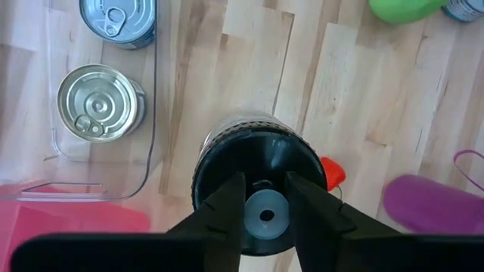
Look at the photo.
1. For a 1.6 inches opening, is the cans at pixel x=100, y=103 narrow enough?
no
2. Tell me the distance from the camera to the cans at pixel x=100, y=103. Report lengths in inches.
Roughly 10.6 inches.
